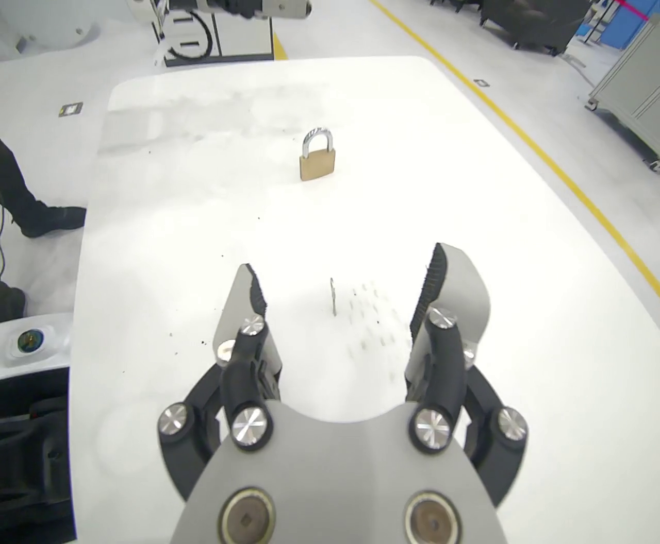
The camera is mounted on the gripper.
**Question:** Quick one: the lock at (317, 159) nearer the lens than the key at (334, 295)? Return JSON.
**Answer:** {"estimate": false}

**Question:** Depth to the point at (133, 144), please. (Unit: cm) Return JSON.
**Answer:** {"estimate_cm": 32.6}

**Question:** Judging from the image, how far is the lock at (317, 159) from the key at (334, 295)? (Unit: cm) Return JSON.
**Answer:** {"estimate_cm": 16.5}

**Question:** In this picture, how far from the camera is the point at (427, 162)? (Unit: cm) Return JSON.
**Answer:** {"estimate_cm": 35.1}

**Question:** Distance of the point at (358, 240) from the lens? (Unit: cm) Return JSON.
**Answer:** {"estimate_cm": 27.3}

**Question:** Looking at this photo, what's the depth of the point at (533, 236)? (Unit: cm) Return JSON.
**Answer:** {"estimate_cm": 30.1}

